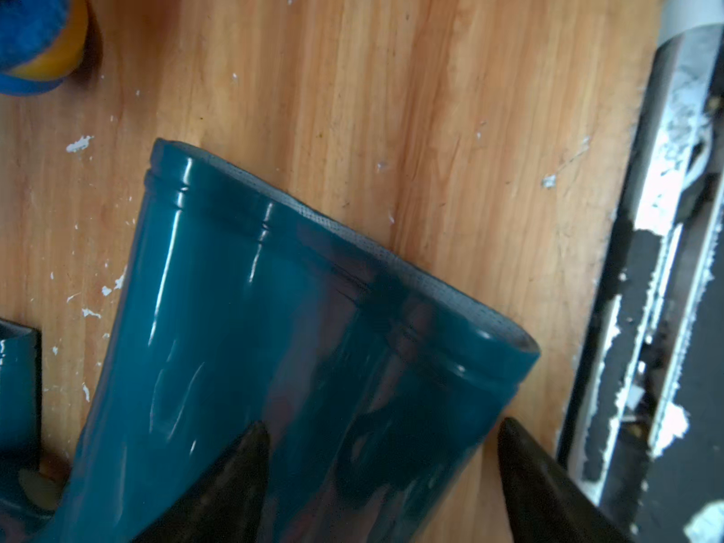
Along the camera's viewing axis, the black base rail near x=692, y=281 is 8.0 cm out.
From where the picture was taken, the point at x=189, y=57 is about 15.1 cm away.
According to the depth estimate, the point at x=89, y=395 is 21.1 cm from the camera.
